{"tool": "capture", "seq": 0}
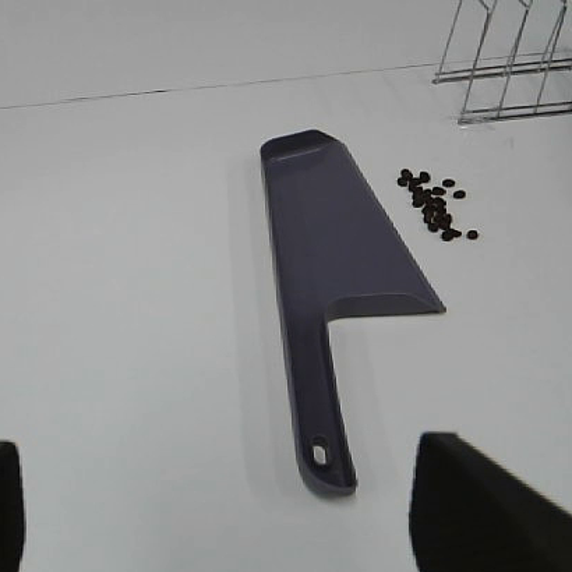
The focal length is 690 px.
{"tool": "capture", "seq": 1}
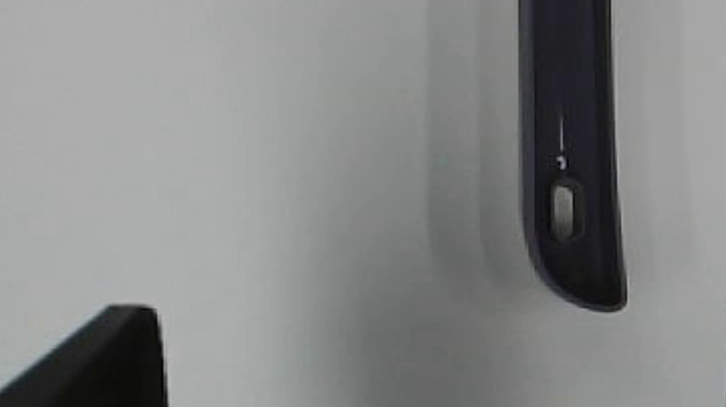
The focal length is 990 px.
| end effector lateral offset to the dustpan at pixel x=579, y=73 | 0.045 m right |
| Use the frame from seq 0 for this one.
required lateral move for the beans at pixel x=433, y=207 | Right |
